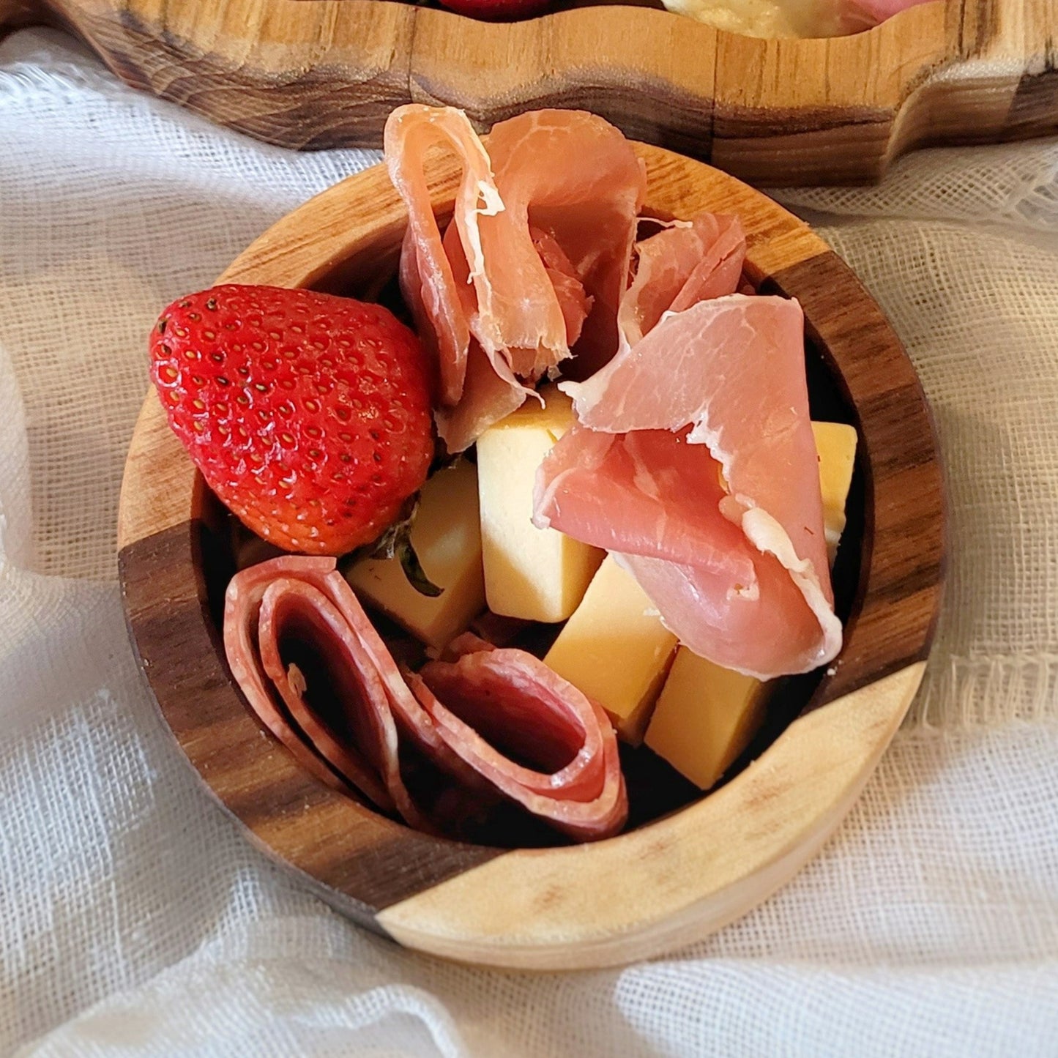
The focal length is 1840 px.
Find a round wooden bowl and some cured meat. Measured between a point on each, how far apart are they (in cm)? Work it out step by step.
Round wooden bowl: at (665, 851), depth ≈ 22.0 cm
Cured meat: at (418, 717), depth ≈ 23.6 cm
Difference in the image plane ≈ 3.4 cm
Depth difference = 23.6 − 22.0 = 1.6 cm
Straight-line distance = √(difference in the image plane² + depth difference²) = √(3.4² + 1.6²) = 3.8 cm
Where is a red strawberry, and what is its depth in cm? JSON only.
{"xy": [296, 411], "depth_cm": 23.4}
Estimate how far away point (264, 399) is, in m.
0.233
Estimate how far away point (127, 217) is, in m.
0.292
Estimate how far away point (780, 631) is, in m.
0.229
